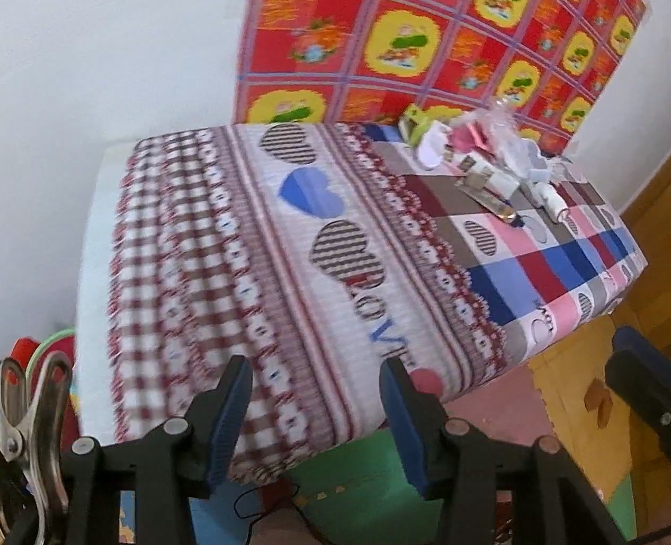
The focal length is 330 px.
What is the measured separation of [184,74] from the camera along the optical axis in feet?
1.018

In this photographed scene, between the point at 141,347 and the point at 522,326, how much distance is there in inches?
15.12

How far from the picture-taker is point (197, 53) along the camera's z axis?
29.5 cm

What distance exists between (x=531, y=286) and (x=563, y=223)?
0.785 feet

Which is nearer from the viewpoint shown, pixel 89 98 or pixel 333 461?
pixel 89 98

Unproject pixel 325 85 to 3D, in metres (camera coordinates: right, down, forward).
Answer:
(-0.010, -0.262, 0.399)

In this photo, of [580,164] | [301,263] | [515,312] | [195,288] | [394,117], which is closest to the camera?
[195,288]

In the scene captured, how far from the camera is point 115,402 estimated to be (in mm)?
190

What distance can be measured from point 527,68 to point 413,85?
26.8cm

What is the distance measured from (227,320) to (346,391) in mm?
112

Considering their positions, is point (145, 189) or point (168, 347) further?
point (145, 189)

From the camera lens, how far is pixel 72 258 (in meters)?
0.464

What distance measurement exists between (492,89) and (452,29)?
0.573 ft

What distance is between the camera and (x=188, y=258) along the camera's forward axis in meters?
0.274

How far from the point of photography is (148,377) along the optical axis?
0.207m

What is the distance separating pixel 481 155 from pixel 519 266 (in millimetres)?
184

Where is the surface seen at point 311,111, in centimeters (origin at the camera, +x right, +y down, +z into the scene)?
(-3.3, -23.7, 43.5)

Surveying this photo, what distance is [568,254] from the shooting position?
1.472ft

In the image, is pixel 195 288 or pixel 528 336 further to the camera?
pixel 528 336

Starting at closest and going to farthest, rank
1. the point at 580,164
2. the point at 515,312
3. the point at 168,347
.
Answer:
the point at 168,347 → the point at 515,312 → the point at 580,164

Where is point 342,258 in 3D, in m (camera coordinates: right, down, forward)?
(0.007, -0.014, 0.318)

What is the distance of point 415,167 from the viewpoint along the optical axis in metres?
0.447

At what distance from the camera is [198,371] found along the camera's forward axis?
221mm
